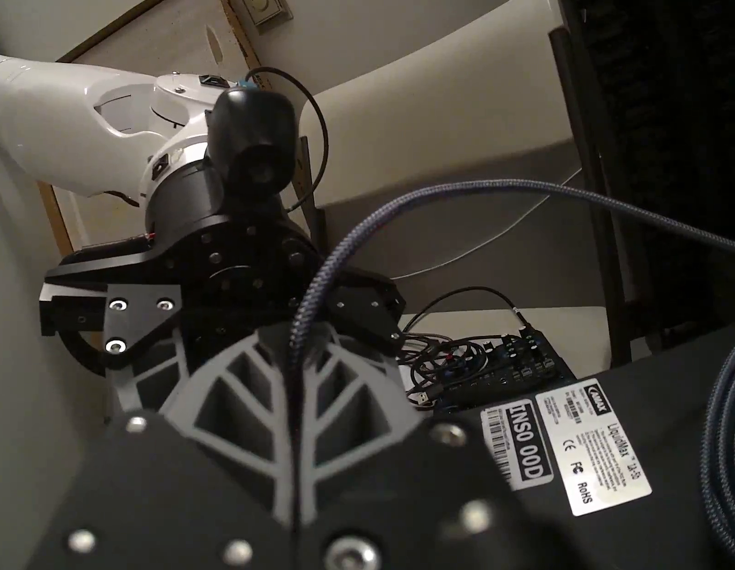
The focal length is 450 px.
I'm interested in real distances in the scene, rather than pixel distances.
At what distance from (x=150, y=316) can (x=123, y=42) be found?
3.225ft

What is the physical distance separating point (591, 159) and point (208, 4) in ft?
2.52

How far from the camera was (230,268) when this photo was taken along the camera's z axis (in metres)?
0.17

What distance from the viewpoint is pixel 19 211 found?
1086mm

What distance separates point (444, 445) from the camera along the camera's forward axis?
0.256ft

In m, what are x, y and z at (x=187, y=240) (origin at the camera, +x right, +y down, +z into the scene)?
(-0.067, -0.016, 0.160)

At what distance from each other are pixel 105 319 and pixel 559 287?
108.7 centimetres

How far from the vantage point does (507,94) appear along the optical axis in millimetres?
599

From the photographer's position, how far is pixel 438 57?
0.66 meters

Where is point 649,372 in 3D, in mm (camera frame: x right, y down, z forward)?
(131, 42, 213)

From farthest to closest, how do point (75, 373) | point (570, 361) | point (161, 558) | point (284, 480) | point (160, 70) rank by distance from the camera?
point (75, 373), point (160, 70), point (570, 361), point (284, 480), point (161, 558)

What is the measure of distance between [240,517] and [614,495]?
6.41 inches

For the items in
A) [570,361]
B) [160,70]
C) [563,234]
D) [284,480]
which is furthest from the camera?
[563,234]

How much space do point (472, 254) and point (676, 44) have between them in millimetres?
585

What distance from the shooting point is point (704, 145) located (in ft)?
2.58

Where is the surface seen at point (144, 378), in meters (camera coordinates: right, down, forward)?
(-0.070, 0.032, 0.136)

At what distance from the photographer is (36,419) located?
1.03m

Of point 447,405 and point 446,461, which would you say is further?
point 447,405

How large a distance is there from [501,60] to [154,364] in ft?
2.00

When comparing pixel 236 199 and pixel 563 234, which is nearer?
pixel 236 199

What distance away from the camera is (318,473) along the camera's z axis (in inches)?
2.93

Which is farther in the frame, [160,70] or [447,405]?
[160,70]

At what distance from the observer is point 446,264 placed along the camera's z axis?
3.586 feet
